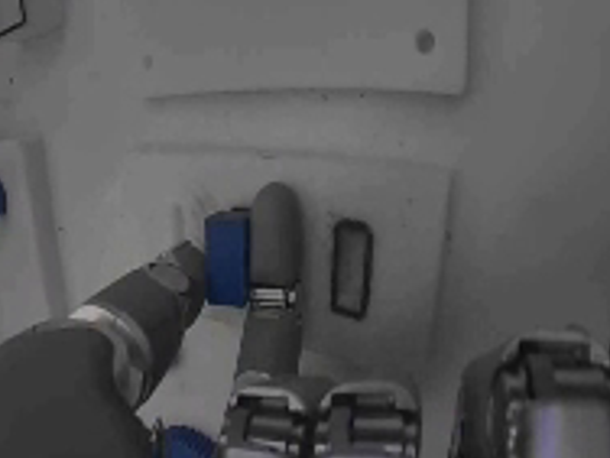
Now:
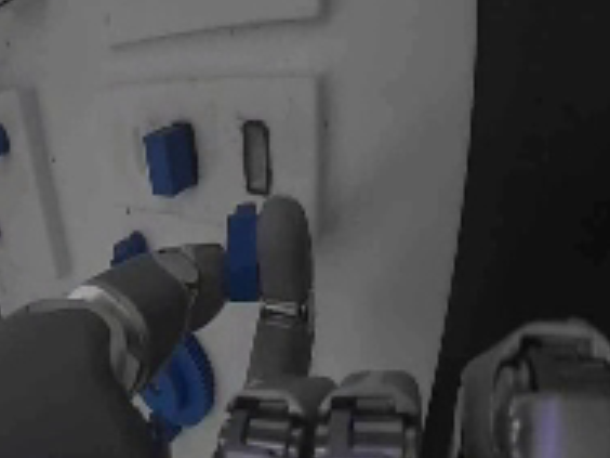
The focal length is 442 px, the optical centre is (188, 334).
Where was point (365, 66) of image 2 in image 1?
[507, 167]
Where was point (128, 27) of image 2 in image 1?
[177, 74]
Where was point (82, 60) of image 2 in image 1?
[107, 110]
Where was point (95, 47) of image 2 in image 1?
[126, 95]
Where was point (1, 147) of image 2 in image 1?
out of view
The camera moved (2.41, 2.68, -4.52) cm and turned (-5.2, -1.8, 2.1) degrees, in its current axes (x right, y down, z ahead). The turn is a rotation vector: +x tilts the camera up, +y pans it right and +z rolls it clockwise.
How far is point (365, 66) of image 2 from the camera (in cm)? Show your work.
Match in image 1: (507, 167)
Lens distortion: too large to triangulate
Depth by eye ≈ 13.2 cm
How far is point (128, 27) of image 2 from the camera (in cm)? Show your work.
Match in image 1: (177, 74)
Lens distortion: too large to triangulate
Depth by eye ≈ 17.6 cm
